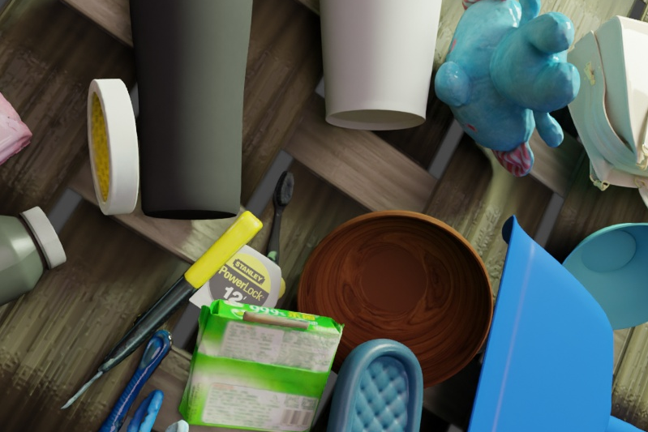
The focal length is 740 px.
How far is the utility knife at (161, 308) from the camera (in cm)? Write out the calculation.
Edges: (63, 409), (256, 216)
True size across the line of sight ≈ 20.0 cm
Size in the image = √((256 − 63)² + (409 − 216)²) = 273 px
Distance from the camera = focal length × true size ÷ size in the image = 740 × 20.0 ÷ 273 = 54.2 cm
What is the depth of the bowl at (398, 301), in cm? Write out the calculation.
Edges: (296, 298), (492, 298)
True size across the line of sight ≈ 15.6 cm
Size in the image = 492 − 296 = 196 px
Distance from the camera = focal length × true size ÷ size in the image = 740 × 15.6 ÷ 196 = 58.9 cm
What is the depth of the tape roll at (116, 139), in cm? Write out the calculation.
Edges: (106, 79), (120, 214)
True size across the line of sight ≈ 9.6 cm
Size in the image = √((120 − 106)² + (214 − 79)²) = 136 px
Distance from the camera = focal length × true size ÷ size in the image = 740 × 9.6 ÷ 136 = 52.2 cm
